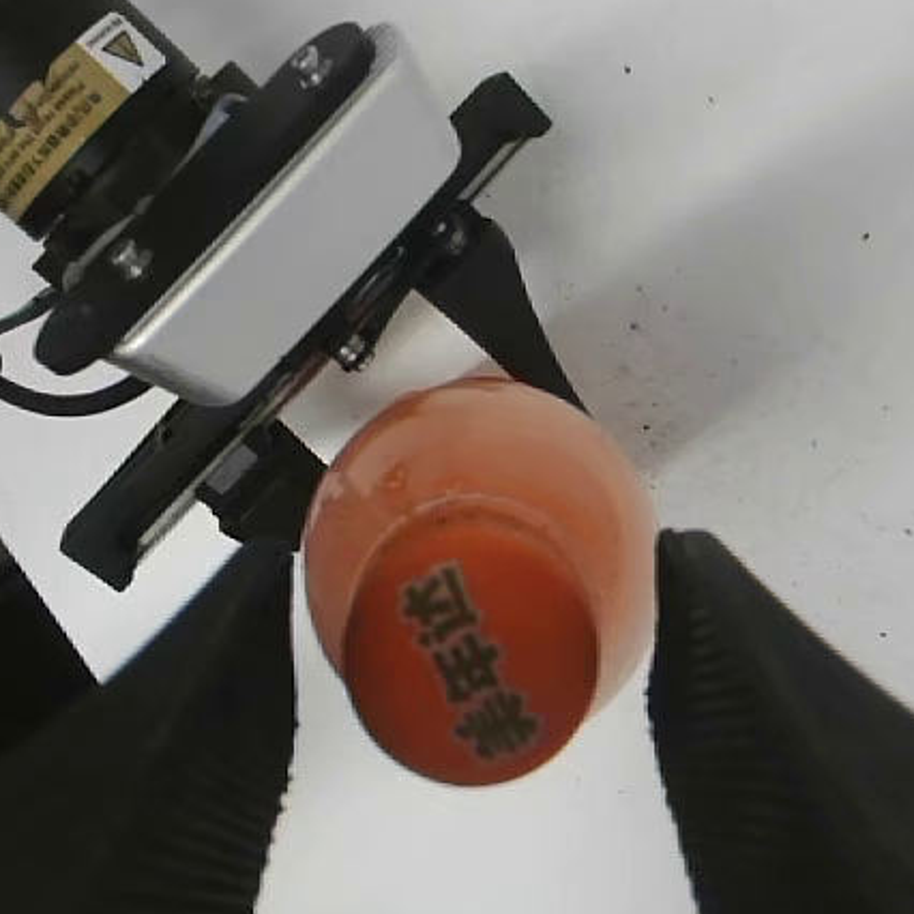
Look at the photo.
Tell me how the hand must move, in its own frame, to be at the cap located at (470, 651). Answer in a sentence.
The three-part move needed to put the fingertips on the cap located at (470, 651) is 0.1 centimeters left, 0.0 centimeters down and 0.5 centimeters back.
